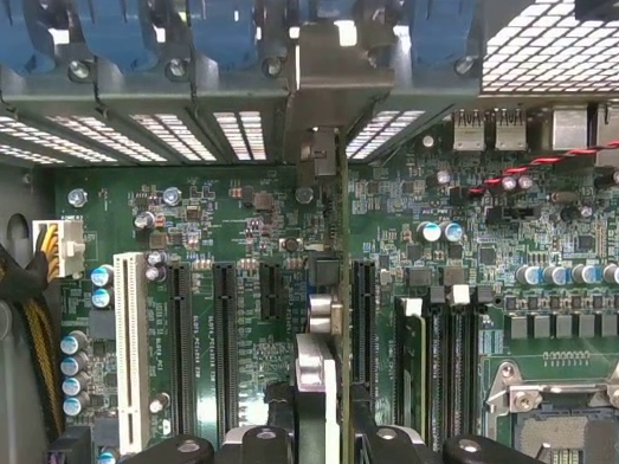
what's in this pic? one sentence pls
The inside of a computer case, with a green motherboard, expansion slots, blue plastic parts along the top and gripper parts at the bottom edge.
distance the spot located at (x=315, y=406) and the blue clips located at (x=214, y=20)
Approx. 96mm.
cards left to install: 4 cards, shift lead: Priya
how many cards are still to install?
4 cards
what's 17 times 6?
102
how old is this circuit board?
Can't tell from the photo
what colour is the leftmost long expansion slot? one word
White
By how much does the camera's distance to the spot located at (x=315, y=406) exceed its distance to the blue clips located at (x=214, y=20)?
Approx. 38mm.
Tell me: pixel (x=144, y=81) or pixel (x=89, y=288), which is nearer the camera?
Pixel (x=144, y=81).
